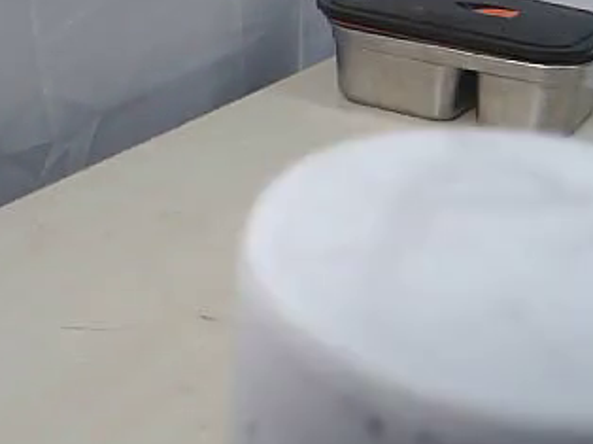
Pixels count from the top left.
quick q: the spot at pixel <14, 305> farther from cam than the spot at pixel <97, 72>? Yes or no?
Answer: no
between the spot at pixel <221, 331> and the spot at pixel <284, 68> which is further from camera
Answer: the spot at pixel <284, 68>
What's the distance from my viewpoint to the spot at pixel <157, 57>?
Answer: 754 mm
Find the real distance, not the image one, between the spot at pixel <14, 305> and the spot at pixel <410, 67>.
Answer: 375 mm
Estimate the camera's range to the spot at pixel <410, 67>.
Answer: 729 mm
